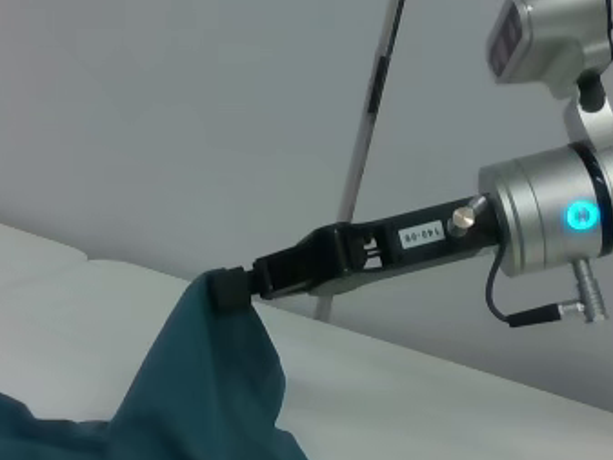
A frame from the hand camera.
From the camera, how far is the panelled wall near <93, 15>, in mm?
863 mm
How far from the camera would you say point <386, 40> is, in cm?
81 cm
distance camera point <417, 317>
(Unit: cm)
83 cm
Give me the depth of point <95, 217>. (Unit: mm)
887 mm
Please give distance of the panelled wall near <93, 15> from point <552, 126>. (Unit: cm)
36 cm
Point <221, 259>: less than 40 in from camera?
Yes
